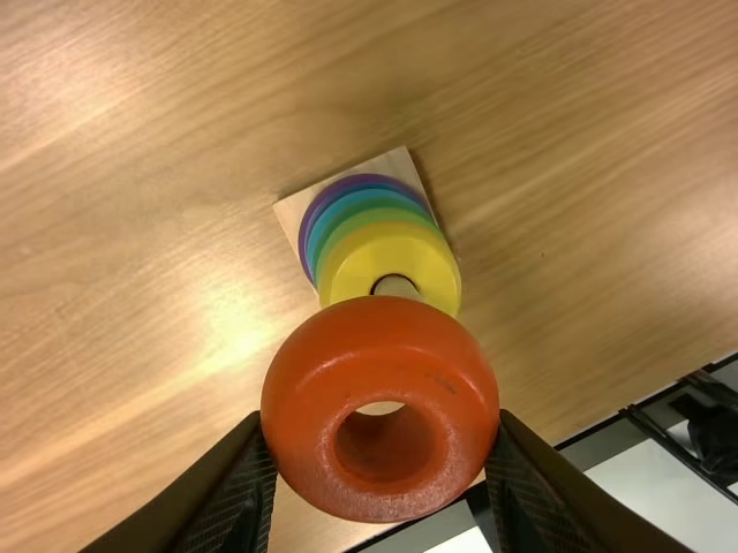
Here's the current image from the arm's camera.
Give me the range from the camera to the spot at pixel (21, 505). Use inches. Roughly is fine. 12 inches
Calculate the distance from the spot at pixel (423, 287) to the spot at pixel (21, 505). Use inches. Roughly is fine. 13 inches
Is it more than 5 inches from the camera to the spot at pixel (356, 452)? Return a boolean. false
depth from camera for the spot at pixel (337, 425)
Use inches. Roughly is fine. 3 inches
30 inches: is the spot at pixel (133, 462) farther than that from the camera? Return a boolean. false
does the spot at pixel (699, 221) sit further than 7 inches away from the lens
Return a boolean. true
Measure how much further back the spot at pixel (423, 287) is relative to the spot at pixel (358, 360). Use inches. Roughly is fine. 4 inches
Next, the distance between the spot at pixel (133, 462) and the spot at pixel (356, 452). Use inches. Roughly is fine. 11 inches
